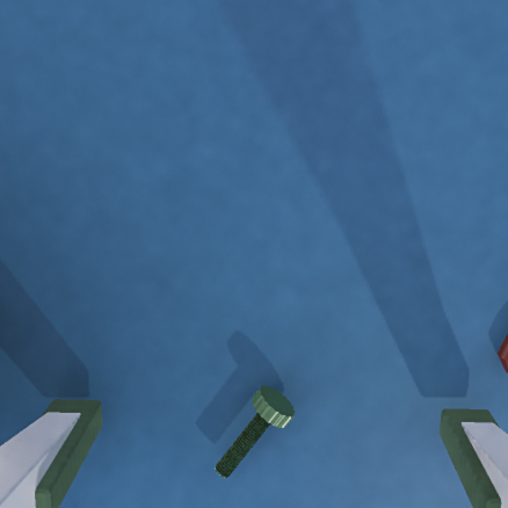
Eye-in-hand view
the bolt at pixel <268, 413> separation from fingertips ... 0.006 meters
